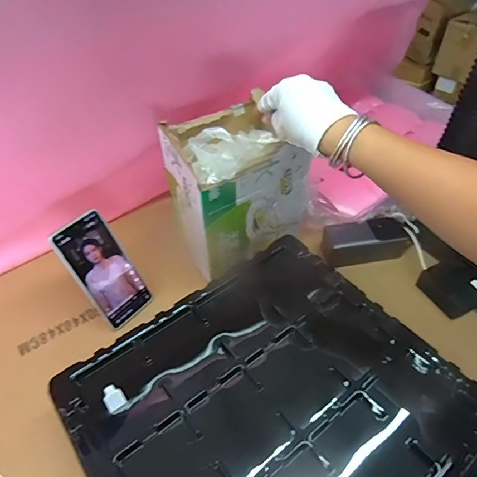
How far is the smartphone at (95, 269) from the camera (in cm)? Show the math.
Opposite edges: (70, 222), (133, 316)
True size parallel to the image plane ≈ 16.4 cm
Apparent size = sqrt((133 - 70)^2 + (316 - 222)^2) = 113 px
Focal length ≈ 400 px
Depth = focal length * true size / apparent size = 400 * 16.4 / 113 = 58.1 cm
